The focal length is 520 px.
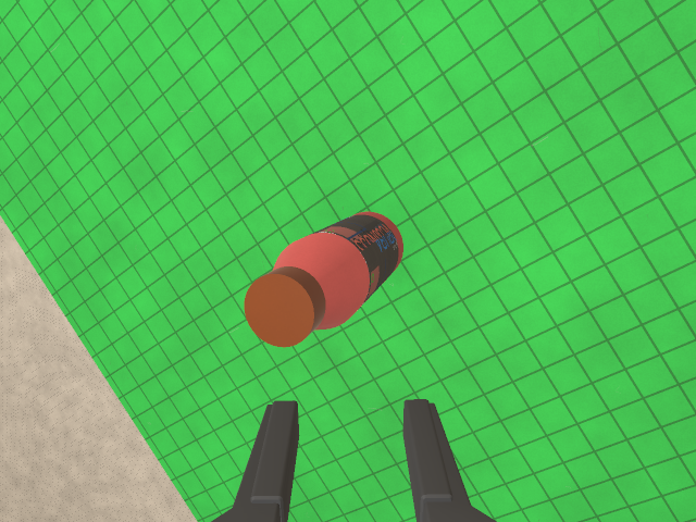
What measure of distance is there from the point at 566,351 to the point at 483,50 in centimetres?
17.8

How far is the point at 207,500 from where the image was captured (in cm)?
41.4

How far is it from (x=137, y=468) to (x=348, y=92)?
58.20 inches

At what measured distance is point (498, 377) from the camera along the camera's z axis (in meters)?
0.32

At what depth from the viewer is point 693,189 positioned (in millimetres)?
267

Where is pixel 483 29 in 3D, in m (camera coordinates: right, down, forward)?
(0.073, -0.125, 0.281)

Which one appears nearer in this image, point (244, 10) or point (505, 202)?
point (505, 202)

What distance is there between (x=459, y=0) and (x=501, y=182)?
0.10 m

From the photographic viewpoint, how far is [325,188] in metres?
0.33

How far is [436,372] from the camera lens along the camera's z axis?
1.088 feet

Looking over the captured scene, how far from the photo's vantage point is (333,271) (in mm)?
221

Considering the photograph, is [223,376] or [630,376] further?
[223,376]

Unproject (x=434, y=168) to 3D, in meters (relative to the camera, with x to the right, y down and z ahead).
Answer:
(0.051, -0.055, 0.305)

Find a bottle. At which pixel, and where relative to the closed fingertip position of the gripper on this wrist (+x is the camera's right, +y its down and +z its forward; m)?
(323,278), offset (-0.011, -0.037, 0.070)

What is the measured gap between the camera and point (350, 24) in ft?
0.99

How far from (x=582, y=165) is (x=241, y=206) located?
0.21 m

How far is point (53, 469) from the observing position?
158.0 cm

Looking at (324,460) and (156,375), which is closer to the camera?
(324,460)
